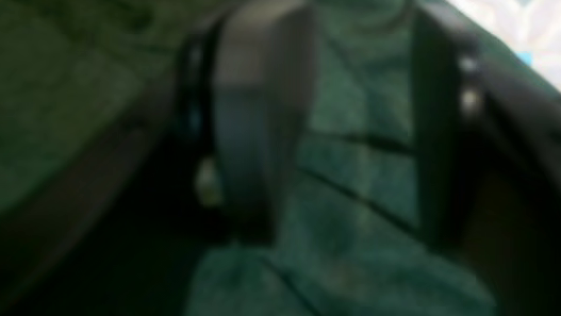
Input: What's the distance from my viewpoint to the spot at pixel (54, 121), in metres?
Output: 0.199
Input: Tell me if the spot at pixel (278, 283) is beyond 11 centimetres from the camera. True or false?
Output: true
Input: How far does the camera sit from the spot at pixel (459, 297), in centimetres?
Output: 21.3
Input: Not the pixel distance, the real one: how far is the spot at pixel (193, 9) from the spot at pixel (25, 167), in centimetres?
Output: 7.5
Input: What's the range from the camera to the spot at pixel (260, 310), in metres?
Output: 0.216
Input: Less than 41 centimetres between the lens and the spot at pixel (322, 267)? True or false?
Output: true
